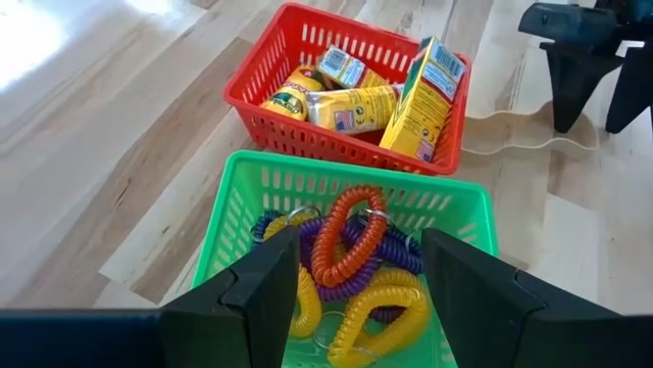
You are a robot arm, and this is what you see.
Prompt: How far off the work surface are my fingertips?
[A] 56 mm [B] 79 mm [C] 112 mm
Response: C

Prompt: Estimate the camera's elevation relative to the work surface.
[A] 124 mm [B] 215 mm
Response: B

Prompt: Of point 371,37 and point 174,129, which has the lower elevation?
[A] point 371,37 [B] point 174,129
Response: B

